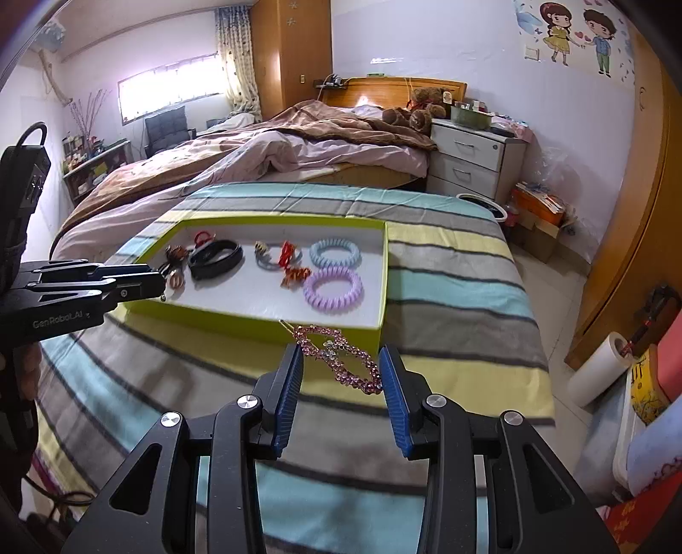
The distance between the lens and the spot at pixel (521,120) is 38.7in.
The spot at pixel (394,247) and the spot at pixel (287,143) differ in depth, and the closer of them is the spot at pixel (394,247).
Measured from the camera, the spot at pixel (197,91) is 77.0in away.
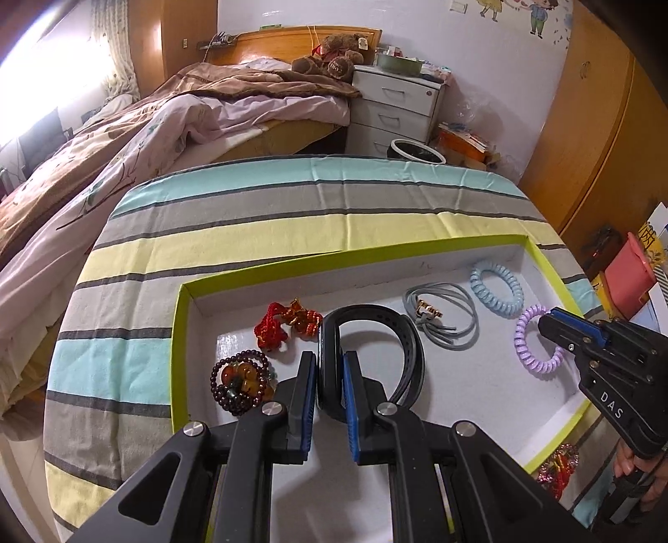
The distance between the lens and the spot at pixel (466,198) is 10.3in.
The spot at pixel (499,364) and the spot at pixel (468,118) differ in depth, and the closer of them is the spot at pixel (499,364).
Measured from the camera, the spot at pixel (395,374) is 5.4in away.
